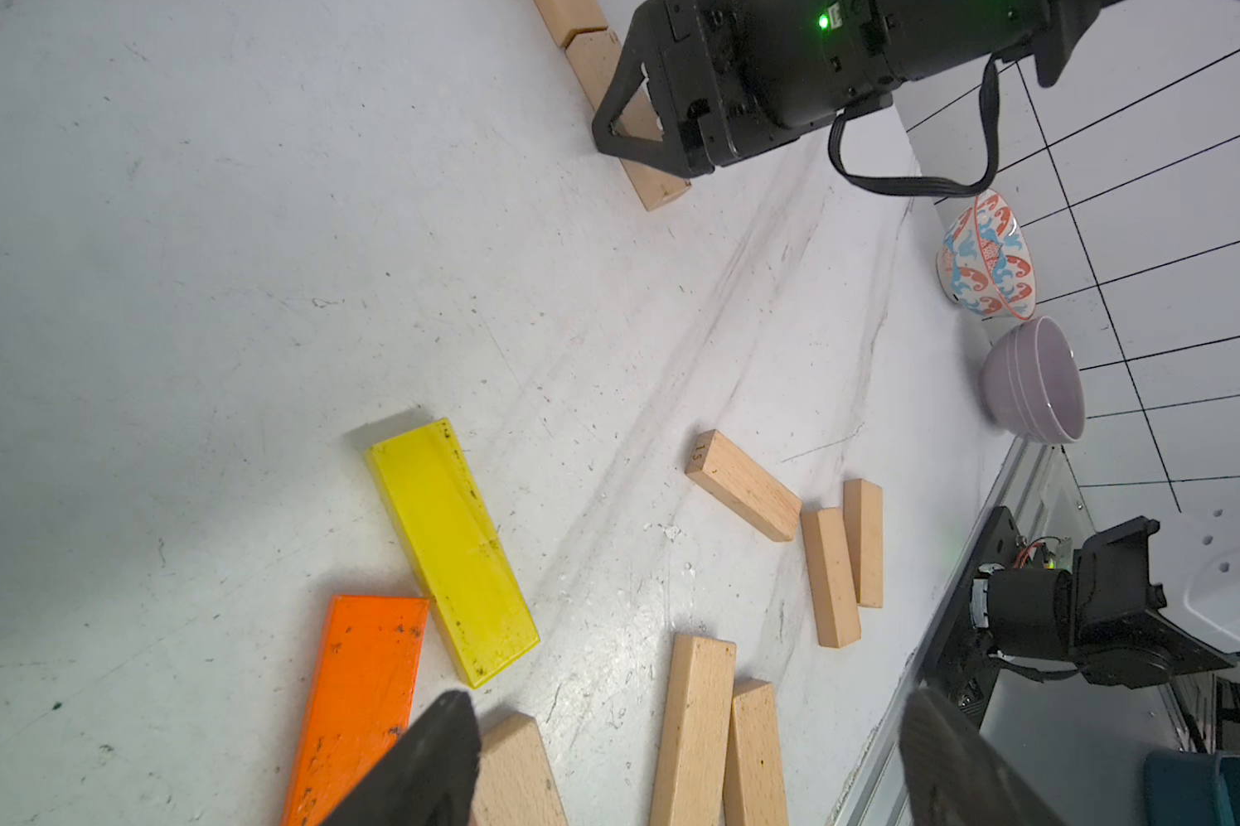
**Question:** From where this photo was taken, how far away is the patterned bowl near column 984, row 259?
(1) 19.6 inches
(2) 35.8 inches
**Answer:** 1

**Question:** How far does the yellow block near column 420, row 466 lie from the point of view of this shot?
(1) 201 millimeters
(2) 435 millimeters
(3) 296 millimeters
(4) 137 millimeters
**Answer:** 1

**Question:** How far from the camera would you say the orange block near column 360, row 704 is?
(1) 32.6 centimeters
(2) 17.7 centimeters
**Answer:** 2

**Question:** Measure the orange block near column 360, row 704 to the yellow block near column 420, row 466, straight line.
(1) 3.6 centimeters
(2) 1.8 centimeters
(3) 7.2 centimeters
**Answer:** 3

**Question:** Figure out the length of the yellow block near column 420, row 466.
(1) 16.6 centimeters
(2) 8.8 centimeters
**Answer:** 2

